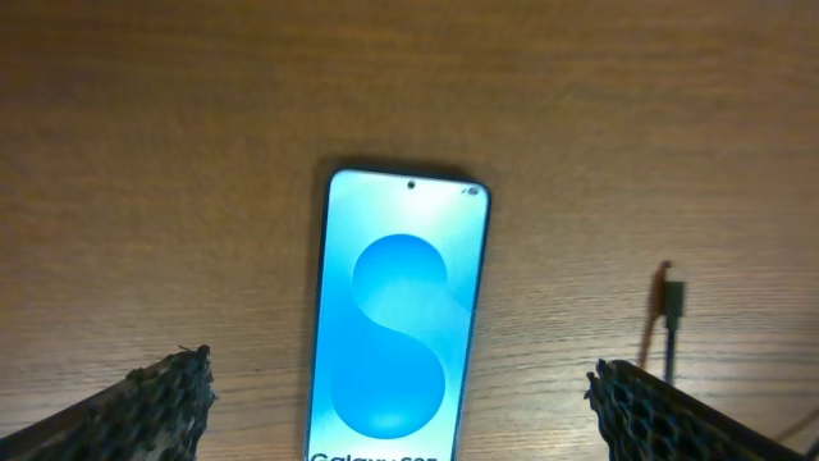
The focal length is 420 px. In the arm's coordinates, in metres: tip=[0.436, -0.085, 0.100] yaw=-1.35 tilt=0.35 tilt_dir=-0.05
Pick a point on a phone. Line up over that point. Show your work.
Phone: pixel (405, 222)
Spot straight below the gripper: (387, 278)
Gap right in the image ~ 0.008 m
Gap up in the image ~ 0.027 m
Image right, in the arm's axes = (cos(yaw), sin(yaw)) = (cos(-1.35), sin(-1.35)) = (0.219, -0.976)
Image up, in the arm's axes = (-sin(yaw), cos(yaw)) = (0.976, 0.219)
Move = gap right * image right + gap up * image up = 0.008 * (0.219, -0.976) + 0.027 * (0.976, 0.219) = (0.028, -0.002) m
Target = tip + move = (0.436, -0.085) + (0.028, -0.002) = (0.464, -0.087) m
Length of the move = sqrt(0.028**2 + (-0.002)**2) = 0.028 m
Lined up before moving (within 0.02 m)? 0.028 >= 0.02, so no
